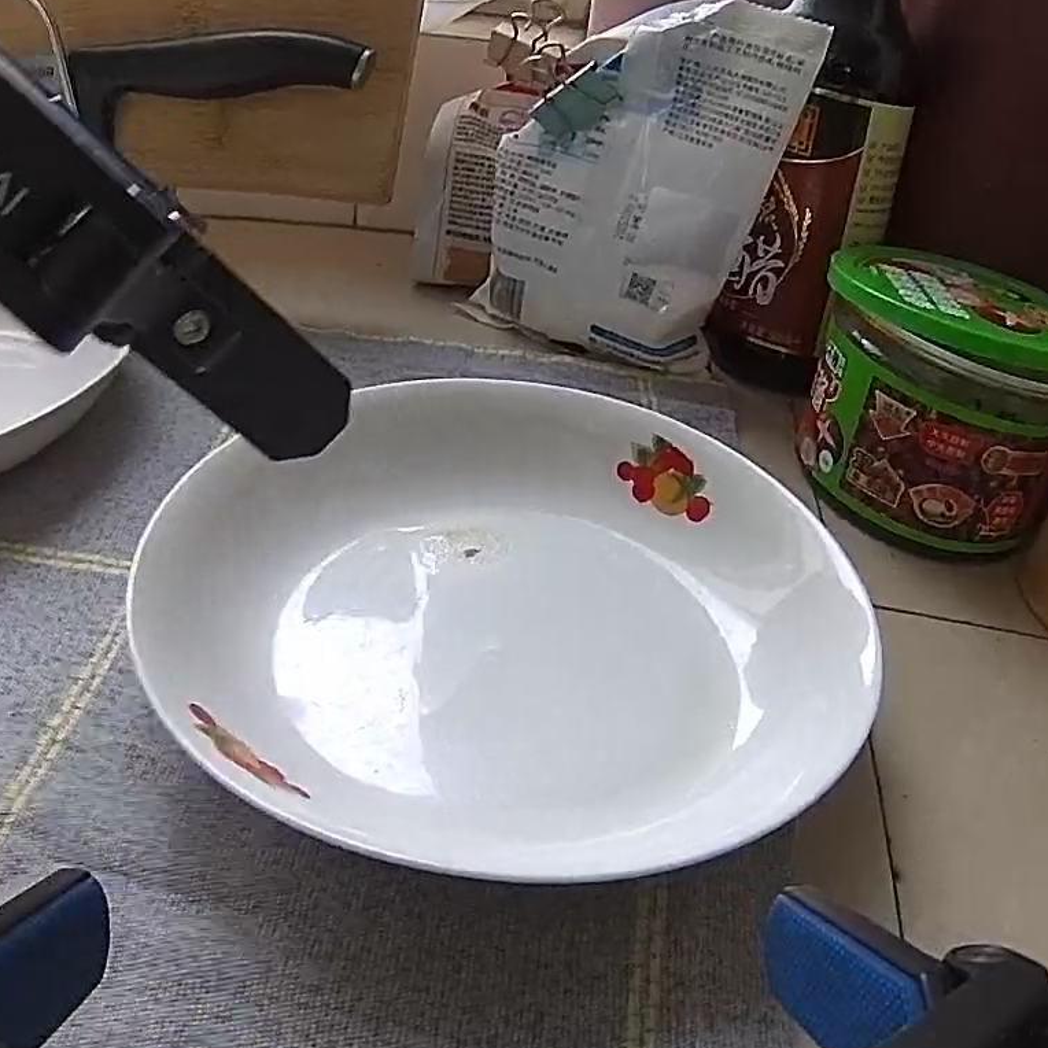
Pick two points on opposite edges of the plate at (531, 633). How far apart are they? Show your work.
Real size ≈ 17.5 cm
Edges: (131, 589), (881, 672)
Size in pixels = sqrt((881 - 131)^2 + (672 - 589)^2) = 755 px
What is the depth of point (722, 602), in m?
0.274
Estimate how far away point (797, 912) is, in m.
0.116
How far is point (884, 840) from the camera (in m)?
0.236
